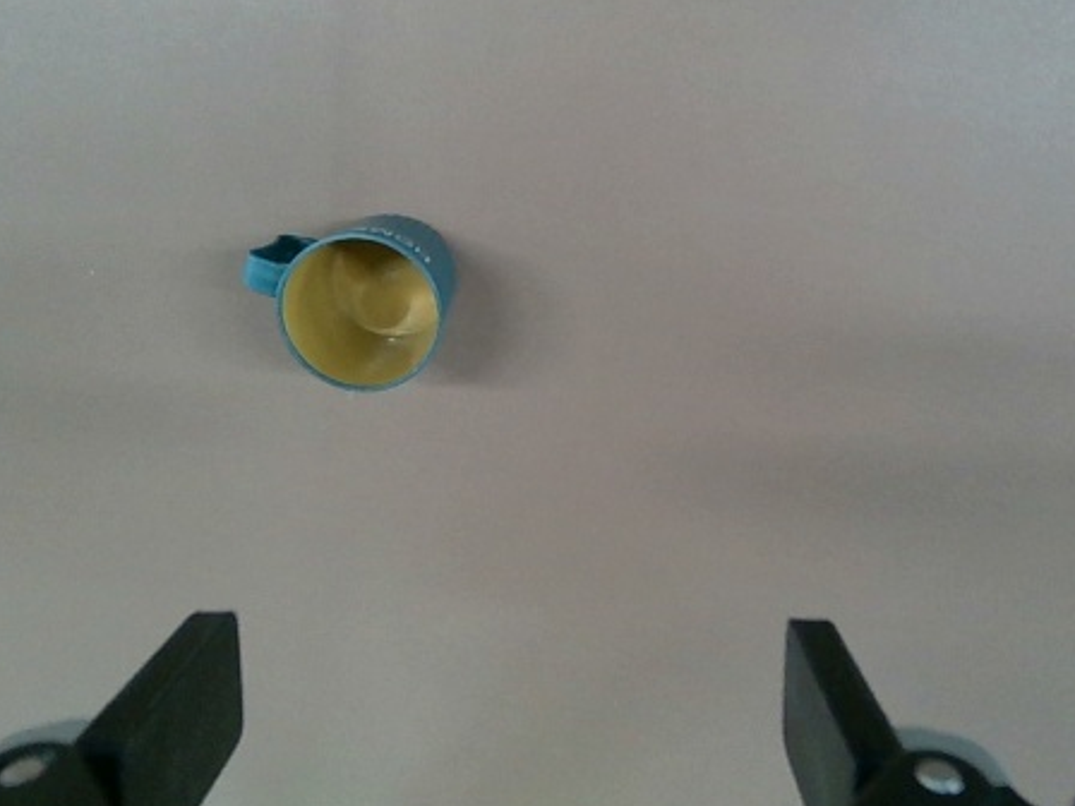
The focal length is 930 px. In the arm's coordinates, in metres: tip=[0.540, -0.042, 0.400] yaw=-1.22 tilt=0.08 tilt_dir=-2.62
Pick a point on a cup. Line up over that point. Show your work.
Cup: pixel (365, 291)
Where the gripper would land: (547, 267)
Error right in the picture ≈ -0.109 m
Error up in the picture ≈ -0.011 m
Picture right, in the arm's axes = (cos(yaw), sin(yaw)) = (cos(-1.22), sin(-1.22)) = (0.344, -0.939)
Picture up, in the arm's axes = (-sin(yaw), cos(yaw)) = (0.939, 0.344)
Move = error right × picture right + error up × picture up = -0.109 × (0.344, -0.939) + (-0.011) × (0.939, 0.344) = (-0.048, 0.099) m
Goal = tip + move = (0.540, -0.042) + (-0.048, 0.099) = (0.492, 0.057) m
Distance to move = √((-0.048)² + 0.099²) = 0.110 m
Lined up already (within 0.02 m)? 0.110 ≥ 0.02, so no
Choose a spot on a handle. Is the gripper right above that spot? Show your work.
Handle: pixel (269, 262)
Where the gripper would land: (547, 267)
Error right in the picture ≈ -0.140 m
Error up in the picture ≈ 0.018 m
Picture right, in the arm's axes = (cos(yaw), sin(yaw)) = (cos(-1.22), sin(-1.22)) = (0.344, -0.939)
Picture up, in the arm's axes = (-sin(yaw), cos(yaw)) = (0.939, 0.344)
Move = error right × picture right + error up × picture up = -0.140 × (0.344, -0.939) + 0.018 × (0.939, 0.344) = (-0.031, 0.138) m
Goal = tip + move = (0.540, -0.042) + (-0.031, 0.138) = (0.509, 0.096) m
Distance to move = √((-0.031)² + 0.138²) = 0.141 m
Lined up (within 0.02 m)? 0.141 ≥ 0.02, so no
